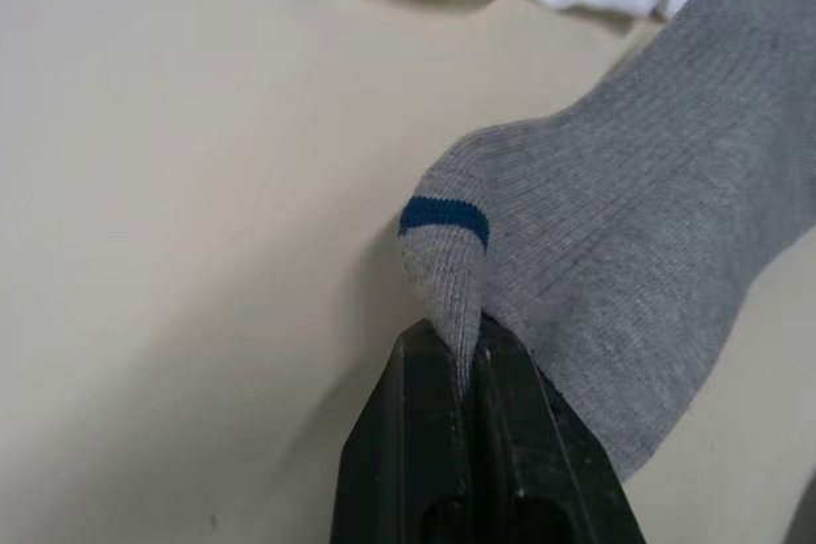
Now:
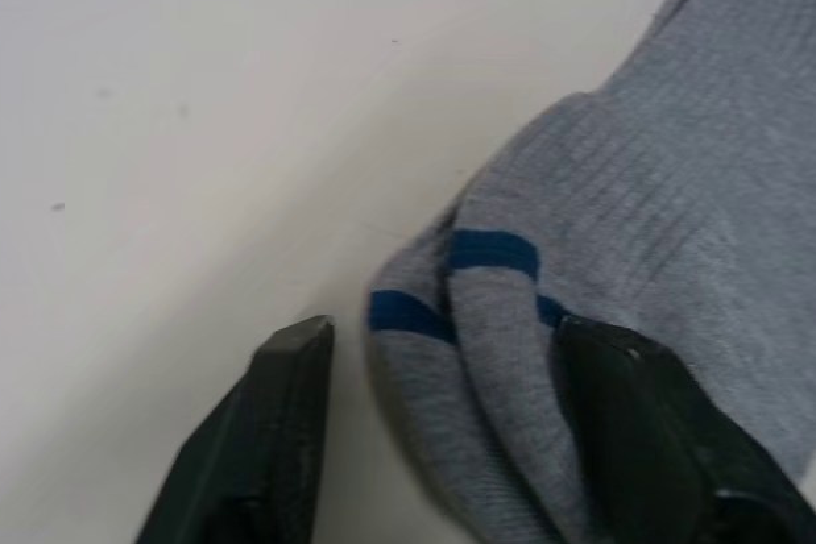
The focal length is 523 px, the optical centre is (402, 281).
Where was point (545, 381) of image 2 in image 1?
moved
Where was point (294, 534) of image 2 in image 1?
on the gripper
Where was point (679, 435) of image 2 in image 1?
on the gripper
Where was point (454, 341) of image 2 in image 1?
moved
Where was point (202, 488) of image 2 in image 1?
on the gripper
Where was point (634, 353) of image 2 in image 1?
on the gripper
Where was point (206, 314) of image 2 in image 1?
out of view
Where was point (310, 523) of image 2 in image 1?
on the gripper
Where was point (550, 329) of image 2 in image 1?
moved
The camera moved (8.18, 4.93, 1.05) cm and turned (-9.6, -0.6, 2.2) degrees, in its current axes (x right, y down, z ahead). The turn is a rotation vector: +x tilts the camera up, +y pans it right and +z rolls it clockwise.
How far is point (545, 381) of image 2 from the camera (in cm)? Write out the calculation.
In image 1: it moved, so can't triangulate
Depth ≈ 8.3 cm
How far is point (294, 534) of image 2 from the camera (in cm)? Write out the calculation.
In image 1: it moves with the camera, so can't triangulate
Depth ≈ 6.7 cm
